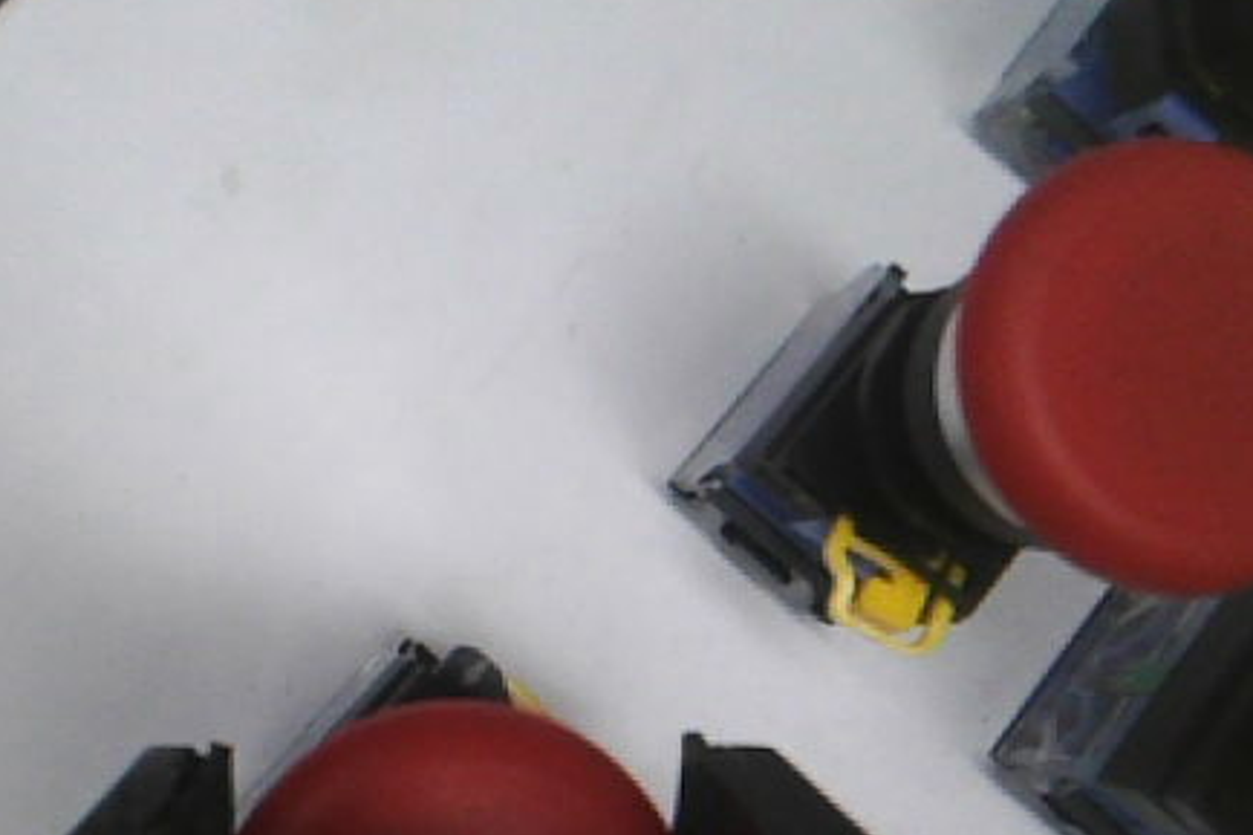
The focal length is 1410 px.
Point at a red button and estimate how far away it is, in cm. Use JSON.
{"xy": [1162, 342], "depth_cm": 11.5}
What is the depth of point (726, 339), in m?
0.189
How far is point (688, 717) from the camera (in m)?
0.187
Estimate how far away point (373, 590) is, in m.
0.182
